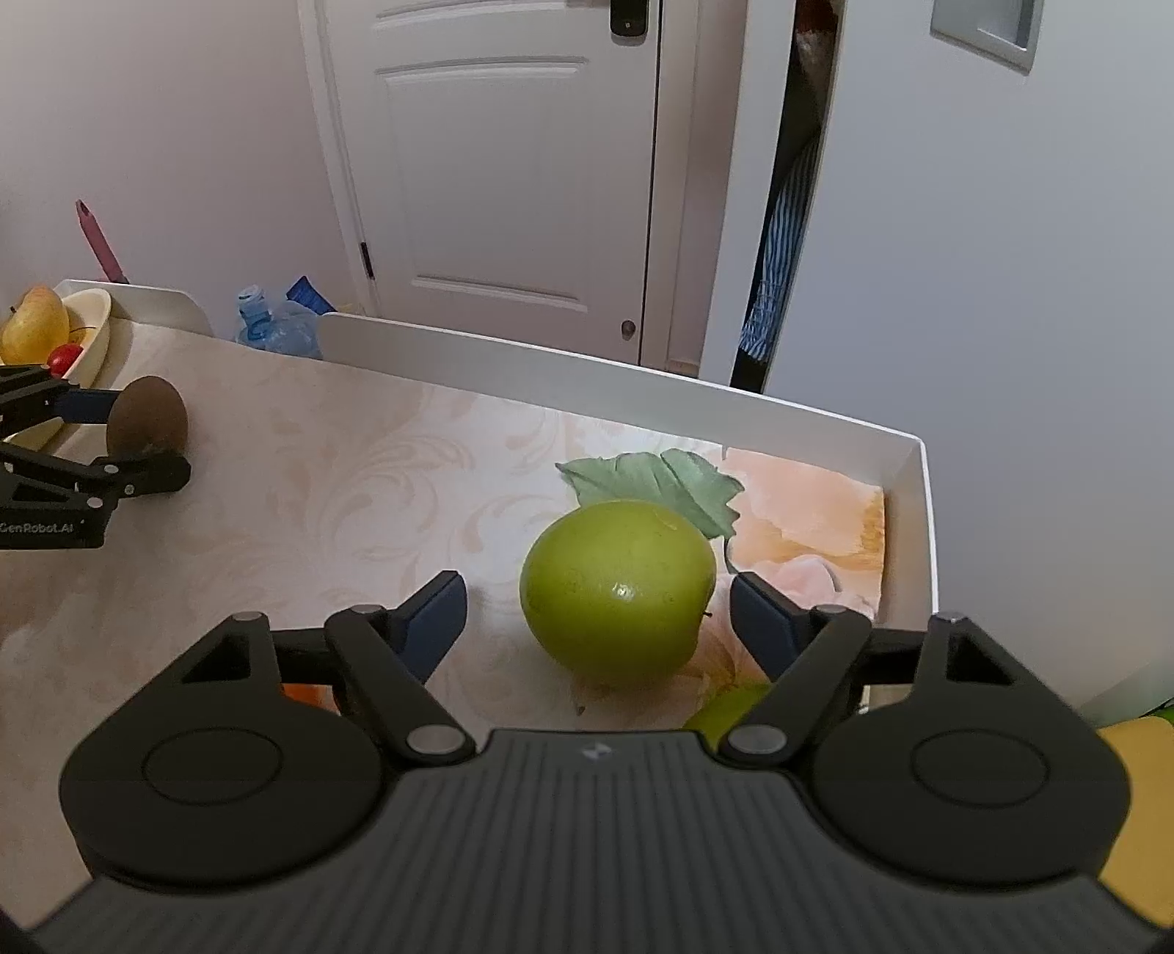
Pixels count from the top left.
How distant is the green apple located at x=617, y=581 from the brown kiwi located at x=148, y=415 (centimeters)? Digits only.
Answer: 23.1
I'm about to grab the green apple located at x=617, y=581. How wide is it (centimeters)? Digits only.
Answer: 5.1
I need to know which is nearer the camera, the green apple located at x=617, y=581 or the brown kiwi located at x=148, y=415.
Answer: green apple
